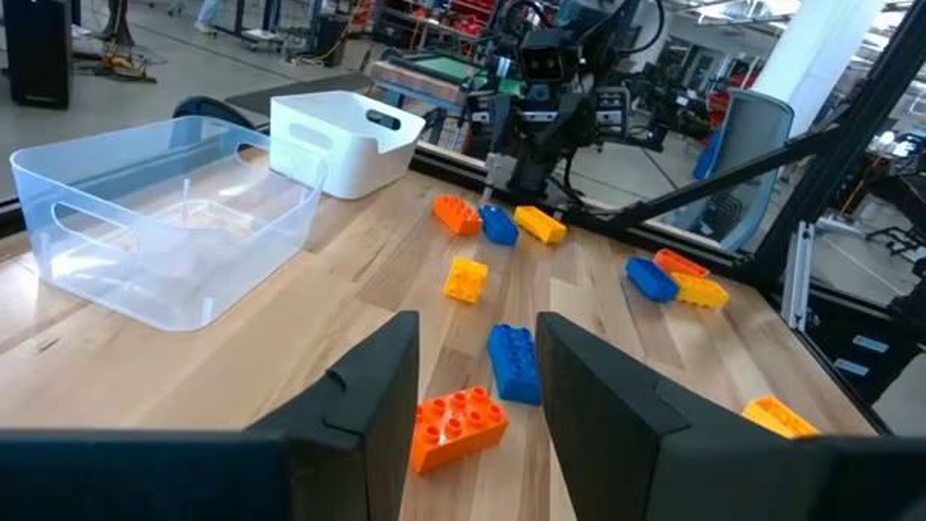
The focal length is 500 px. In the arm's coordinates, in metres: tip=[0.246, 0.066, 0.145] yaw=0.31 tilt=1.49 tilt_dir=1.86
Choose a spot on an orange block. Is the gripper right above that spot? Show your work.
Orange block: at (462, 422)
Going straight down, the gripper lands: below the picture
Offset right in the picture ≈ 0.041 m
Offset up in the picture ≈ 0.127 m
Picture right, in the arm's axes = (cos(yaw), sin(yaw)) = (cos(0.31), sin(0.31)) = (0.952, 0.305)
Picture up, in the arm's axes = (-sin(yaw), cos(yaw)) = (-0.305, 0.952)
Move = offset right * picture right + offset up * picture up = 0.041 * (0.952, 0.305) + 0.127 * (-0.305, 0.952) = (0.000, 0.133) m
New position = tip + move = (0.246, 0.066) + (0.000, 0.133) = (0.246, 0.199) m
Distance to move = sqrt(0.000^2 + 0.133^2) = 0.133 m
Lined up (within 0.02 m)? 0.133 >= 0.02, so no
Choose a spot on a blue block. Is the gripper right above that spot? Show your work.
Blue block: at (509, 339)
Going straight down, the gripper lands: below the picture
Offset right in the picture ≈ 0.080 m
Offset up in the picture ≈ 0.220 m
Picture right, in the arm's axes = (cos(yaw), sin(yaw)) = (cos(0.31), sin(0.31)) = (0.952, 0.305)
Picture up, in the arm's axes = (-sin(yaw), cos(yaw)) = (-0.305, 0.952)
Move = offset right * picture right + offset up * picture up = 0.080 * (0.952, 0.305) + 0.220 * (-0.305, 0.952) = (0.009, 0.234) m
New position = tip + move = (0.246, 0.066) + (0.009, 0.234) = (0.255, 0.300) m
Distance to move = sqrt(0.009^2 + 0.234^2) = 0.234 m
Lined up (within 0.02 m)? 0.234 >= 0.02, so no
